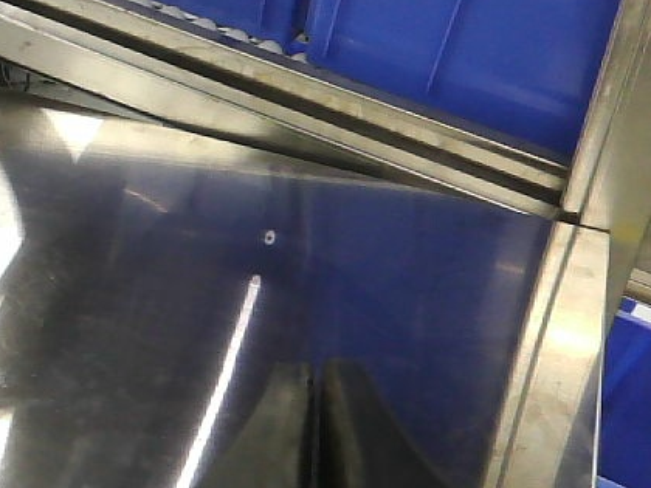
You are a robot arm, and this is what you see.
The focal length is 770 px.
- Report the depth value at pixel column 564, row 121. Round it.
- Somewhere near 0.66m.
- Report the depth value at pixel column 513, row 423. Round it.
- Somewhere near 0.43m.
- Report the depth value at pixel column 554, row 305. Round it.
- Somewhere near 0.52m.
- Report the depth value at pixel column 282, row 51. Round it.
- Somewhere near 0.76m.
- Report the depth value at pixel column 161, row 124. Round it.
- Somewhere near 0.70m.
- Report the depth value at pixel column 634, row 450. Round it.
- Somewhere near 1.05m.
